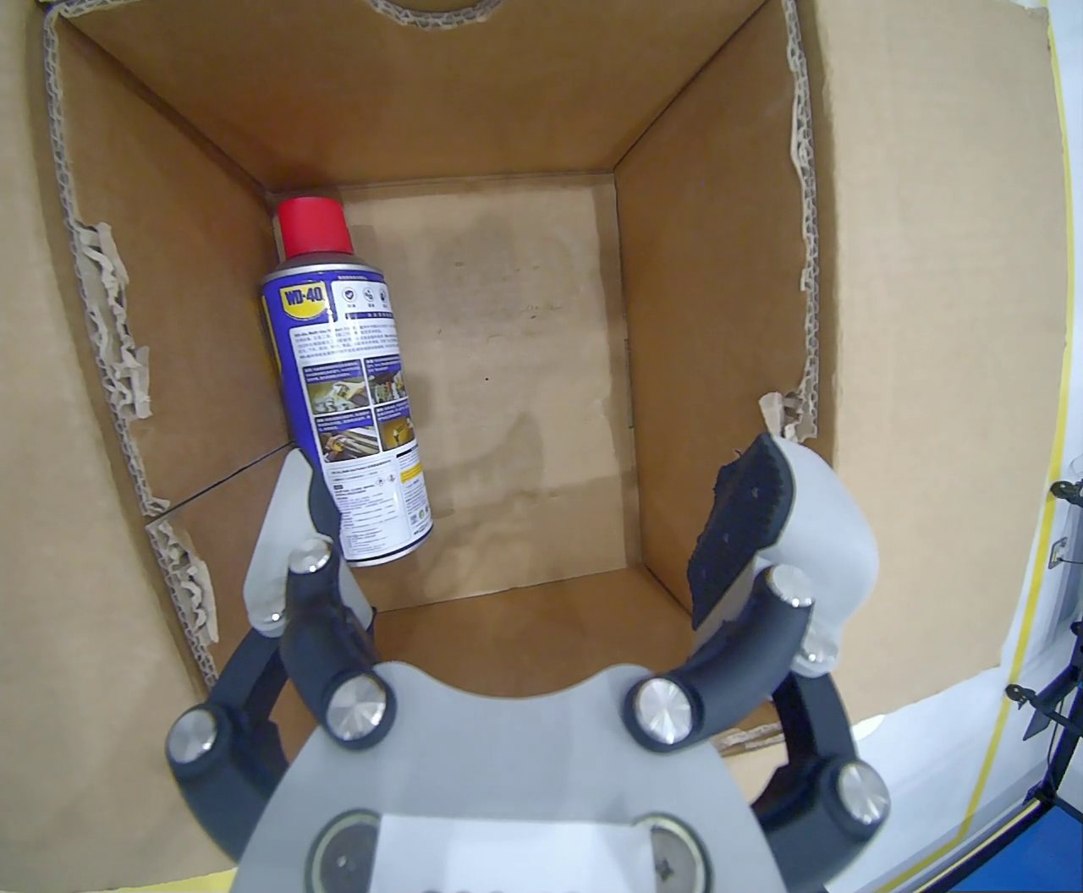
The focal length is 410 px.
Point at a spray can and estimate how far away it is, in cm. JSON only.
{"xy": [353, 397], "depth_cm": 20.2}
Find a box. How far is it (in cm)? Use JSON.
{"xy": [719, 213], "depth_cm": 17.2}
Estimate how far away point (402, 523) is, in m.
0.22
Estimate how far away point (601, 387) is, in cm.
28.9
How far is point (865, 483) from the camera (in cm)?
14.8
